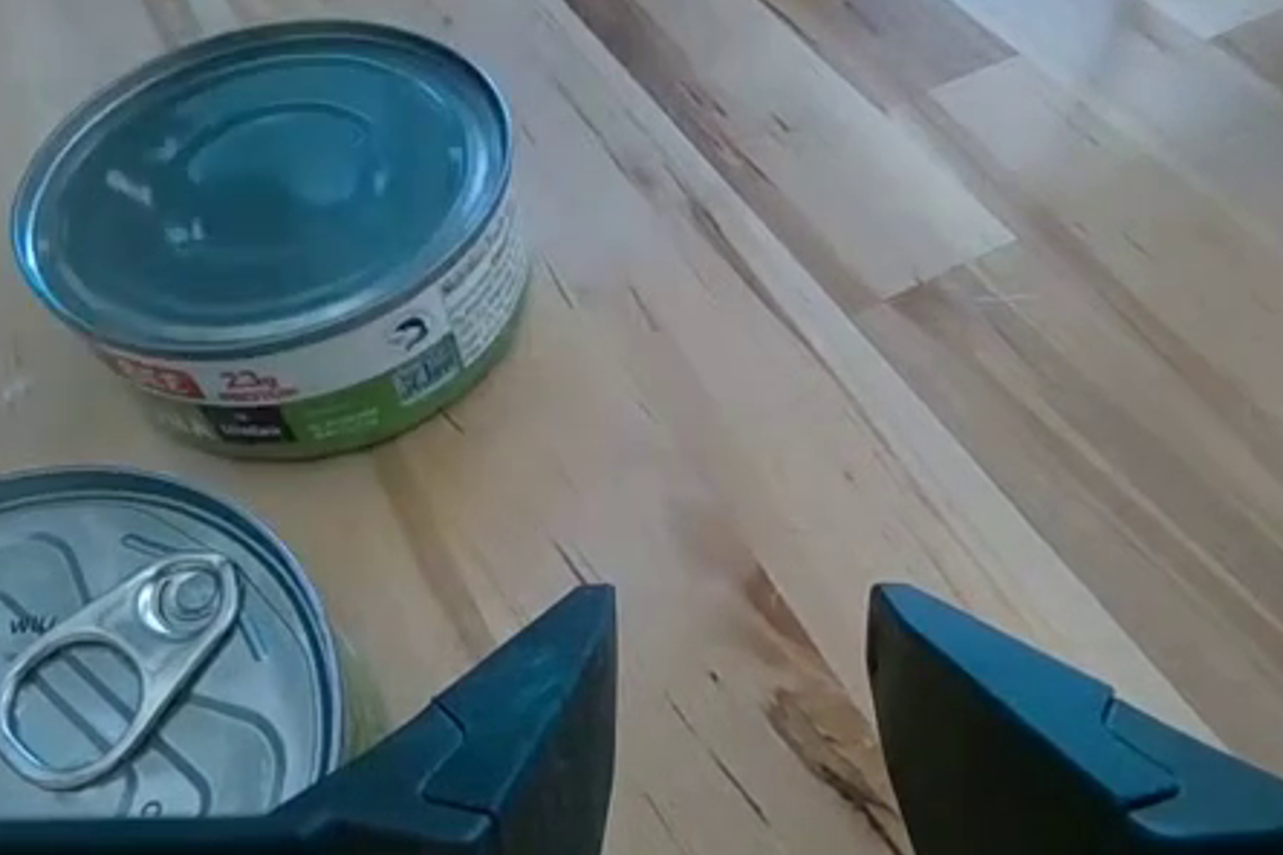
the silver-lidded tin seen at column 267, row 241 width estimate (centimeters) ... 7.8
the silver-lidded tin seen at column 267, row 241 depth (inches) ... 6.1
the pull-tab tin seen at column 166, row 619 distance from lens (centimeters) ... 12.0
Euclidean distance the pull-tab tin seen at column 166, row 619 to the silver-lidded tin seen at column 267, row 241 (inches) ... 2.6
